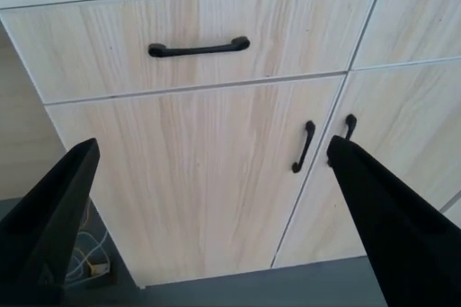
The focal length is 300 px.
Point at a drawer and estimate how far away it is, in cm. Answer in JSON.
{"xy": [82, 41], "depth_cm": 35.9}
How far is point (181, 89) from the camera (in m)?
0.44
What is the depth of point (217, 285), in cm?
102.0
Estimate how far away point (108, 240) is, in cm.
113.2
